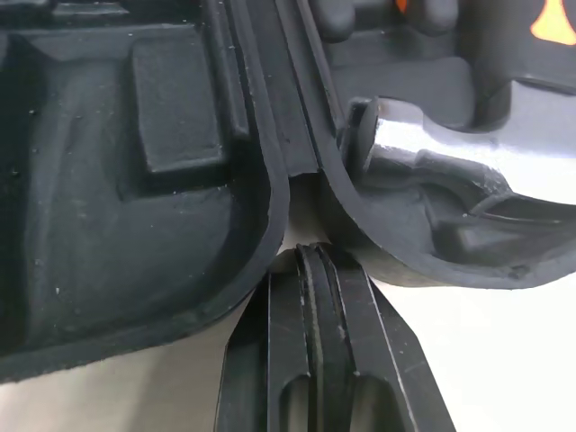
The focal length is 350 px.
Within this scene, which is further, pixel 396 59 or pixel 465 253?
pixel 396 59

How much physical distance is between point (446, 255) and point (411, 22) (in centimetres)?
7.8

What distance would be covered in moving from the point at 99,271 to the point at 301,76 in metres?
0.08

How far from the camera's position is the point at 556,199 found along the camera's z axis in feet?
0.27

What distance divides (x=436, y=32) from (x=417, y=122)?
0.165 feet

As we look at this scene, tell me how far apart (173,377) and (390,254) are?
2.37 inches

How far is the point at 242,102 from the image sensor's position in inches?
3.62

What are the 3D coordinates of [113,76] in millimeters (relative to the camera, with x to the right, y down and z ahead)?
(-54, -44, 109)

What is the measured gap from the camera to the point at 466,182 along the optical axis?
8.6cm

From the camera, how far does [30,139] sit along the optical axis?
0.10 metres

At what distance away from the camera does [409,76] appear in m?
0.11

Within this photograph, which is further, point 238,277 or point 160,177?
point 160,177

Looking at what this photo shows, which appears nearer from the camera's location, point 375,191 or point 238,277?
point 238,277

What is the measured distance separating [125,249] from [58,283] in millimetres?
19

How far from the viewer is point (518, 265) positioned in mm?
80

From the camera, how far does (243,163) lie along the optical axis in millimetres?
91

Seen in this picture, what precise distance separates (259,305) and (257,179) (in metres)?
0.03

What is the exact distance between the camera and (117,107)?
4.20 inches

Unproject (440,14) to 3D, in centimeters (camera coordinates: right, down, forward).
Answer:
(4.8, -6.4, 11.0)

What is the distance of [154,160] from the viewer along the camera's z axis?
100mm

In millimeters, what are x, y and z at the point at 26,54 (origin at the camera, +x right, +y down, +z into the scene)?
(-82, -51, 110)
